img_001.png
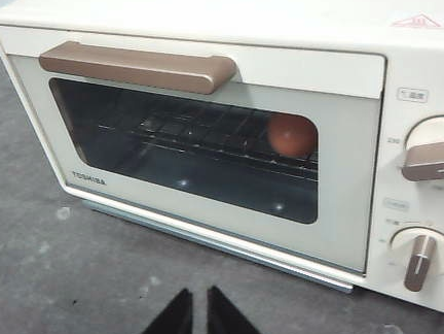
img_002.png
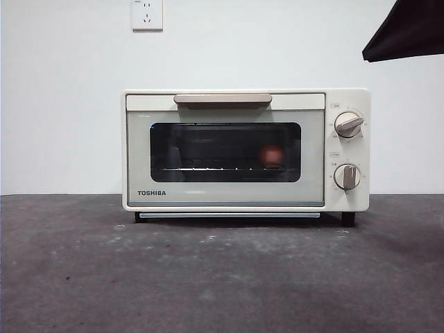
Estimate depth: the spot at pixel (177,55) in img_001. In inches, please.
10.9
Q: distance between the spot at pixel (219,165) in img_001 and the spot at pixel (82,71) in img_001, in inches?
7.9
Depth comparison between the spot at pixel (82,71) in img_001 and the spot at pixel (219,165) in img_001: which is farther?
spot at pixel (219,165) in img_001
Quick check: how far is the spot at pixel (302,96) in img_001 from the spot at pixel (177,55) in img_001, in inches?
3.0
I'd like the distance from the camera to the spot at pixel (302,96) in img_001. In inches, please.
10.3
